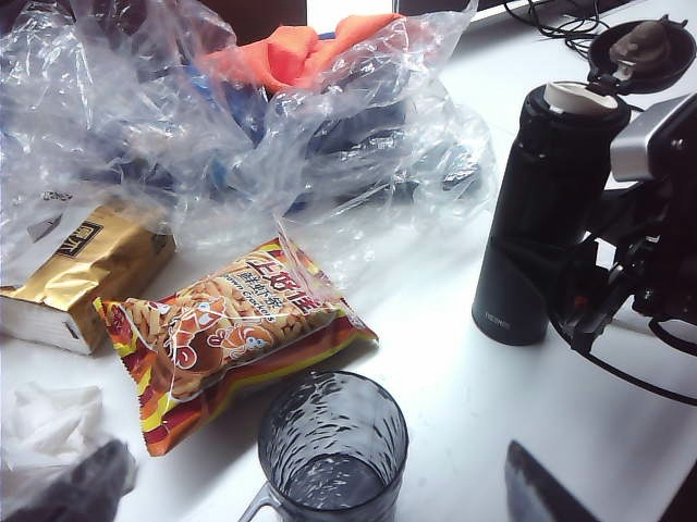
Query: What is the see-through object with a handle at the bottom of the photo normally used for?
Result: Holding drinks
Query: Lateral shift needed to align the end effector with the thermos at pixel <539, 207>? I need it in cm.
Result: right by 12.4
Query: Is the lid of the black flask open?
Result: Yes, the lid of the black flask is open.
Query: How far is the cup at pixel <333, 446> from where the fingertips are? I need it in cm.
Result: 23.8
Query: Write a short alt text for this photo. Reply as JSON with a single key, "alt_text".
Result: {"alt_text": "A white table with a bag of prawn crackers, a clear mug, a black flask, a gold tissue pack and crumpled clear plastic."}
